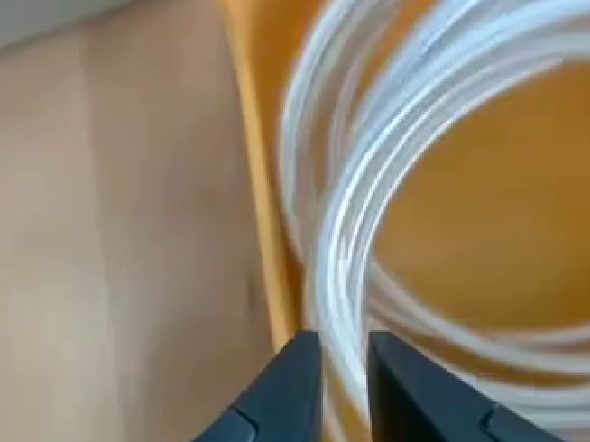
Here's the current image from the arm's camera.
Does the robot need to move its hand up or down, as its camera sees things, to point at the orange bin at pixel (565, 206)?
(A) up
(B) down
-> A
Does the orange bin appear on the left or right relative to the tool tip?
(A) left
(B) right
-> B
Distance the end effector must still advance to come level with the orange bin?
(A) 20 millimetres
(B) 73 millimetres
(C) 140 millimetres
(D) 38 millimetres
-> B
